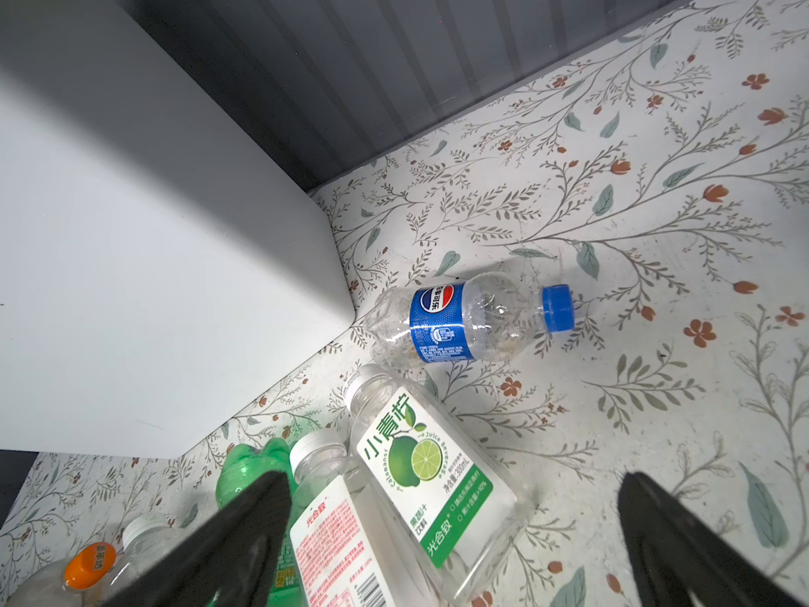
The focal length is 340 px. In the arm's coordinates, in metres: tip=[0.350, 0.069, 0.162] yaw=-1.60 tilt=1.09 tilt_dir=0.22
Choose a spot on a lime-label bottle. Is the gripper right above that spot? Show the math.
Lime-label bottle: at (407, 451)
Spot straight below the gripper: (554, 511)
Gap right in the image ≈ -0.083 m
Gap up in the image ≈ 0.032 m
Image right, in the arm's axes = (cos(yaw), sin(yaw)) = (cos(-1.60), sin(-1.60)) = (-0.029, -1.000)
Image up, in the arm's axes = (-sin(yaw), cos(yaw)) = (1.000, -0.029)
Move = gap right × image right + gap up × image up = -0.083 × (-0.029, -1.000) + 0.032 × (1.000, -0.029) = (0.034, 0.082) m
Goal = tip + move = (0.350, 0.069) + (0.034, 0.082) = (0.384, 0.151) m
Distance to move = √(0.034² + 0.082²) = 0.089 m
Lined up (within 0.02 m)? 0.089 ≥ 0.02, so no
